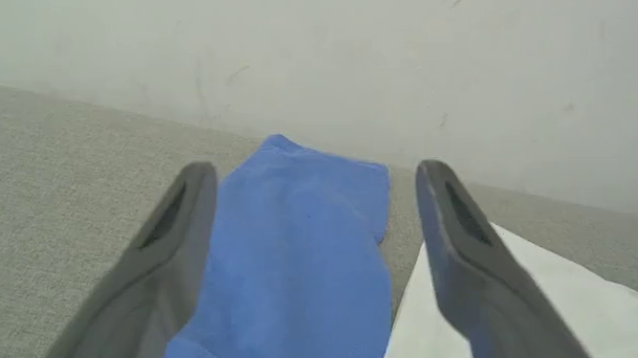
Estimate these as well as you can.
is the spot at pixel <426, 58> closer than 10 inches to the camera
No
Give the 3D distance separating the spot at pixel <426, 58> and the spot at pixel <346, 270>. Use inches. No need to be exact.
About 12 inches
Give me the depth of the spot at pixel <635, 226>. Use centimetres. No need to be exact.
About 42 centimetres
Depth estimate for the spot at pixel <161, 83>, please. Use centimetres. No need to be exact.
About 55 centimetres
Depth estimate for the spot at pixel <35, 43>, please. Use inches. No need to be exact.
About 21 inches
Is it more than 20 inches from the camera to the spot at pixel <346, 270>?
No
